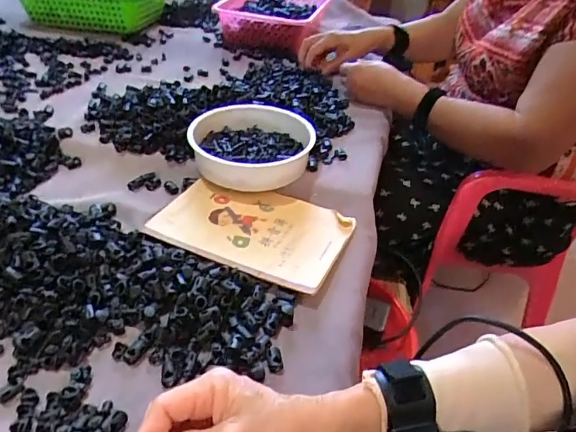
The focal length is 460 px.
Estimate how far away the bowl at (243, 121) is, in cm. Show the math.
Endpoints: (186, 138), (316, 138)
Actual span ≈ 17.6 cm
Span in pixels = 316 − 186 = 130 px
Depth = focal length × actual span / span in pixels = 460 × 17.6 / 130 = 62.3 cm
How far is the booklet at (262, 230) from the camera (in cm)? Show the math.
Endpoints: (172, 201), (337, 260)
Actual span ≈ 20.4 cm
Span in pixels = √((337 − 172)² + (260 − 201)²) = 175 px
Depth = focal length × actual span / span in pixels = 460 × 20.4 / 175 = 53.6 cm
